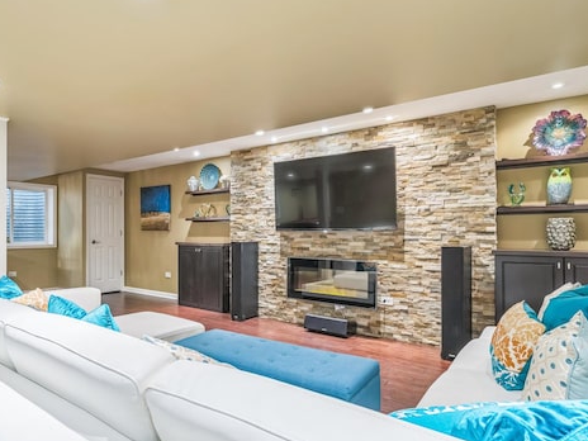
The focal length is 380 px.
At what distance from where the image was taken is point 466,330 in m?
3.76

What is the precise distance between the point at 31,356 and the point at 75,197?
6.80 meters

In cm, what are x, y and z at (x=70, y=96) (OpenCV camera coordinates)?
(-173, -95, 280)

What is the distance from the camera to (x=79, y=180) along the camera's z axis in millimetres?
6767

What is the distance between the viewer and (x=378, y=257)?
453 centimetres

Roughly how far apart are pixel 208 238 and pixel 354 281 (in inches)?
104

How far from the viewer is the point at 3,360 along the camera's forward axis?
1.15 metres

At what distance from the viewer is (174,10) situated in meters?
1.80

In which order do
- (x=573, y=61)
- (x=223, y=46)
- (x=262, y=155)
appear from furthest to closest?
(x=262, y=155) > (x=573, y=61) > (x=223, y=46)

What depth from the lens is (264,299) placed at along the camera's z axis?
531 cm

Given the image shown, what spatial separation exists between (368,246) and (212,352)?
275cm

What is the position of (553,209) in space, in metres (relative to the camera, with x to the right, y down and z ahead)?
(2.30, -0.09, 3.73)

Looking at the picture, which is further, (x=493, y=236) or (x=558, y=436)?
(x=493, y=236)

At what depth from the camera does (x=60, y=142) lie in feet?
13.7

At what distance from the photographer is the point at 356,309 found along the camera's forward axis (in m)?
4.62

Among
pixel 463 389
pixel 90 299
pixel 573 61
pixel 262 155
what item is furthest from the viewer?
pixel 262 155

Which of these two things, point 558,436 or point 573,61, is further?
point 573,61

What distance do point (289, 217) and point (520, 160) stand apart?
251 cm

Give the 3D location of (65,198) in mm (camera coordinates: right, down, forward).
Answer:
(-4496, -436, 7036)

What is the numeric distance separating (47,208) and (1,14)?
652 cm

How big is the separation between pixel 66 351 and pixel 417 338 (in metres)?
3.93

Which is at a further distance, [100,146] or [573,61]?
[100,146]

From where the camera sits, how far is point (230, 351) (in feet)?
7.51
